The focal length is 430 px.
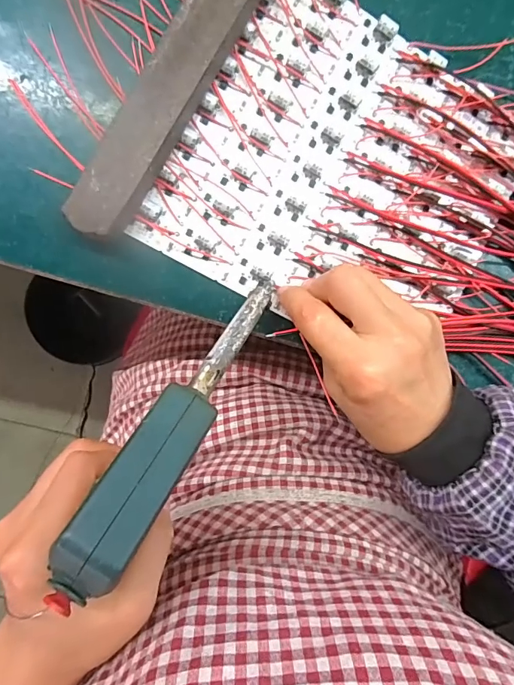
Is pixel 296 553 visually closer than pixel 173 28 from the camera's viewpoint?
No

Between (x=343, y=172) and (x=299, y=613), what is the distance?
26.0 cm

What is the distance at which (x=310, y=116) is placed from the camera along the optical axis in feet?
0.91

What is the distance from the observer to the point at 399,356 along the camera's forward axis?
0.22 metres

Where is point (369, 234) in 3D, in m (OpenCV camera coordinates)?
(0.077, -0.075, 0.294)

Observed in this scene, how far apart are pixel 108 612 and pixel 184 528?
0.12 m

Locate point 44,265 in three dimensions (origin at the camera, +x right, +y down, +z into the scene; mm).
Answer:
(-132, -49, 261)

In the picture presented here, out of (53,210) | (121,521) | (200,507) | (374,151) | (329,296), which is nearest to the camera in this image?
(121,521)

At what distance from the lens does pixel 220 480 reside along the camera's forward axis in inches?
13.00

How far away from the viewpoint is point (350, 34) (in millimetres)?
276

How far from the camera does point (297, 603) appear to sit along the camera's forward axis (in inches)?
8.75

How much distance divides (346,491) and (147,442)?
0.657 ft

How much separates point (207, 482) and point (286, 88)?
0.28 m

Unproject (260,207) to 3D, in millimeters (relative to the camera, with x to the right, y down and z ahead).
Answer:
(2, -89, 278)

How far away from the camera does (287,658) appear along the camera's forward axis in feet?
0.63

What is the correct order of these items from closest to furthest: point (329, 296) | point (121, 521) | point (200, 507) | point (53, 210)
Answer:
point (121, 521) < point (329, 296) < point (53, 210) < point (200, 507)

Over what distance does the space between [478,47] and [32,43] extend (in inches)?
11.59

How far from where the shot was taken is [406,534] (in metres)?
0.32

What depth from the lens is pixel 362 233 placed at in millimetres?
293

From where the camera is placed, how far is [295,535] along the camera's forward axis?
0.30 metres

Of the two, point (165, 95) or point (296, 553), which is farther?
point (296, 553)

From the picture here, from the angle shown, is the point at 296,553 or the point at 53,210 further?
the point at 296,553
